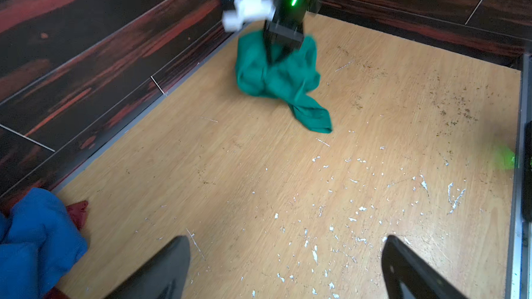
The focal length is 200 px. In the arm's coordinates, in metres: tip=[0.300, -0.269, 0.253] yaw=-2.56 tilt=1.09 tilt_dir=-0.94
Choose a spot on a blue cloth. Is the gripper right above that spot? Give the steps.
Blue cloth: pixel (41, 247)
Spot straight below the gripper: (290, 272)
Error right in the picture ≈ -0.372 m
Error up in the picture ≈ 0.031 m
Picture right, in the arm's axes = (cos(yaw), sin(yaw)) = (cos(-2.56), sin(-2.56)) = (-0.836, -0.549)
Picture up, in the arm's axes = (-sin(yaw), cos(yaw)) = (0.549, -0.836)
Move = error right × picture right + error up × picture up = -0.372 × (-0.836, -0.549) + 0.031 × (0.549, -0.836) = (0.328, 0.178) m
Goal = tip + move = (0.300, -0.269) + (0.328, 0.178) = (0.628, -0.091) m
Length of the move = √(0.328² + 0.178²) = 0.373 m
Lined up (within 0.02 m)? 0.373 ≥ 0.02, so no
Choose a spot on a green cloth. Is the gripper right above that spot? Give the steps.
Green cloth: pixel (285, 80)
Spot straight below the gripper: (290, 272)
Error right in the picture ≈ 0.006 m (measured parallel to the ground, though from here the point appears left of the landing spot)
Error up in the picture ≈ 0.290 m
Picture right, in the arm's axes = (cos(yaw), sin(yaw)) = (cos(-2.56), sin(-2.56)) = (-0.836, -0.549)
Picture up, in the arm's axes = (-sin(yaw), cos(yaw)) = (0.549, -0.836)
Move = error right × picture right + error up × picture up = 0.006 × (-0.836, -0.549) + 0.290 × (0.549, -0.836) = (0.154, -0.246) m
Goal = tip + move = (0.300, -0.269) + (0.154, -0.246) = (0.454, -0.515) m
Length of the move = √(0.154² + (-0.246)²) = 0.290 m
Lined up (within 0.02 m)? 0.290 ≥ 0.02, so no
